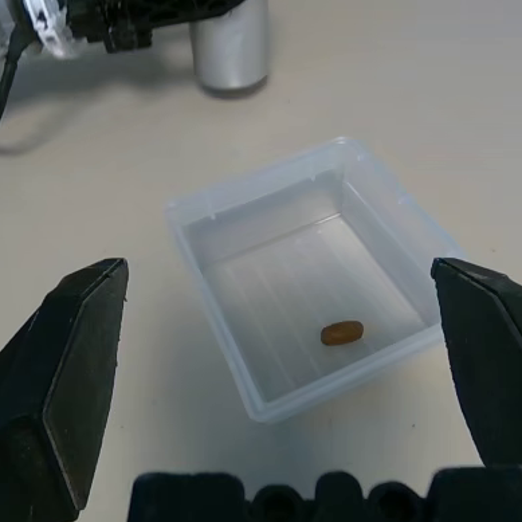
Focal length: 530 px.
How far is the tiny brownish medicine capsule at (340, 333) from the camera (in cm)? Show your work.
Actual size ≈ 1.9 cm
Endpoints: (321, 333), (362, 333)
Size in pixels = 362 − 321 = 41 px
Distance = focal length × actual size / size in pixels = 530 × 1.9 / 41 = 24.6 cm
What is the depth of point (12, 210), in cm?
34.2
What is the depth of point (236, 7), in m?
0.323
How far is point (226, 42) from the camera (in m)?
0.342
